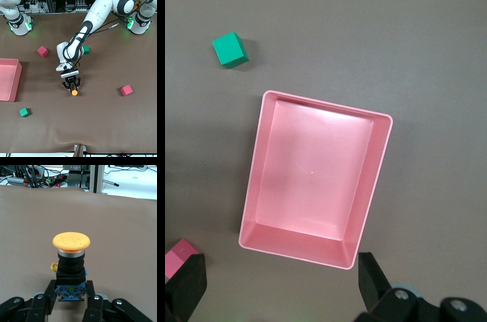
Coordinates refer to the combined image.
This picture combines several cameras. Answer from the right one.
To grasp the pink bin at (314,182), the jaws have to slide right.
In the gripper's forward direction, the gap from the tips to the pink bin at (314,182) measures 43.6 cm.
